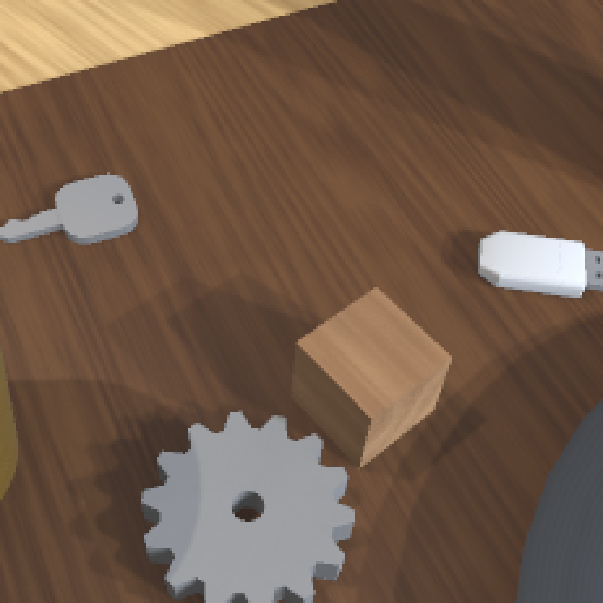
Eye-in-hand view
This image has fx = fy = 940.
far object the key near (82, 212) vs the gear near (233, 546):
key
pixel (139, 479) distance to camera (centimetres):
26
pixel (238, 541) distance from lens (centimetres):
24
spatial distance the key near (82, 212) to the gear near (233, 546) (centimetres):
13
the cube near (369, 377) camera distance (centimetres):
25
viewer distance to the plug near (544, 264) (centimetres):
30
